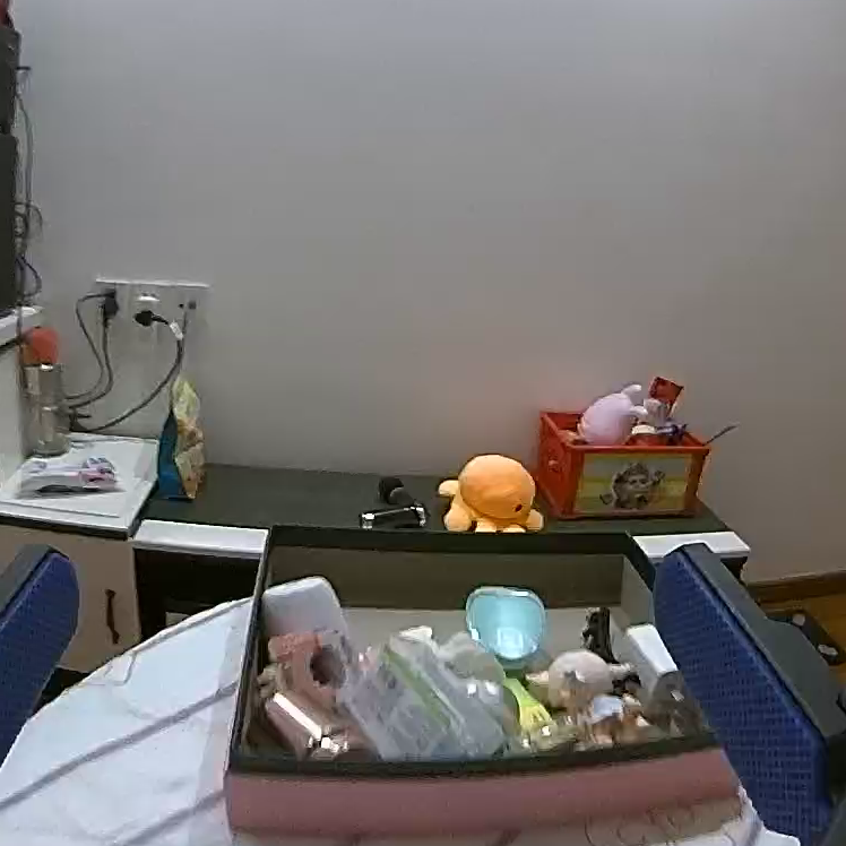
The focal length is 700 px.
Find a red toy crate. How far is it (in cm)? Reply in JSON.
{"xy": [621, 468], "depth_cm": 129.1}
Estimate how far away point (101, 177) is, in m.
1.336
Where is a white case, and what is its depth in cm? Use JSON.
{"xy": [303, 603], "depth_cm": 39.3}
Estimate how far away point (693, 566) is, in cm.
9.5
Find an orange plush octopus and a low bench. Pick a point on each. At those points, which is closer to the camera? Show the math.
Orange plush octopus: at (490, 495), depth ≈ 120.2 cm
Low bench: at (283, 495), depth ≈ 135.0 cm
Depths: 120.2 < 135.0
Closer: orange plush octopus
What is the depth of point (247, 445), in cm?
147.3
